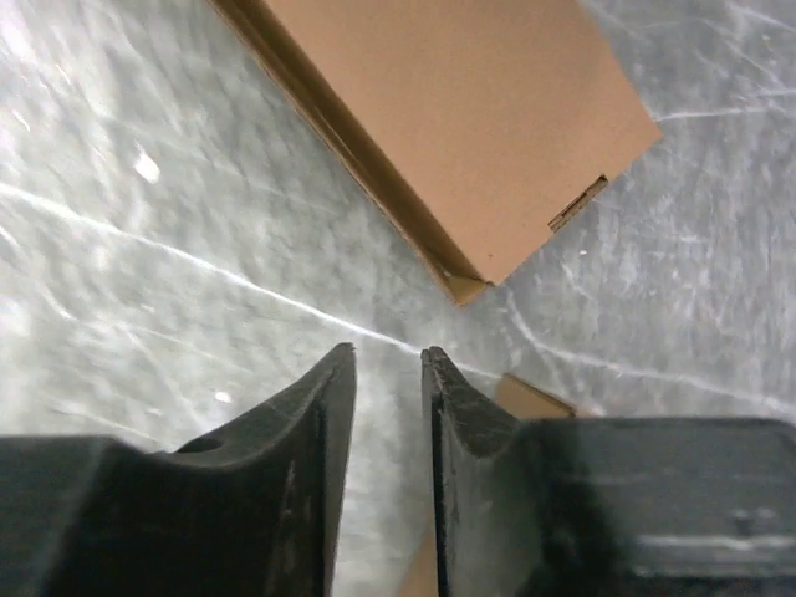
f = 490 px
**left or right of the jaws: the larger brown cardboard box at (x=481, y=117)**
Pretty sure it's right.

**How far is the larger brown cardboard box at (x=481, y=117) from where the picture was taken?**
Somewhere near 15cm.

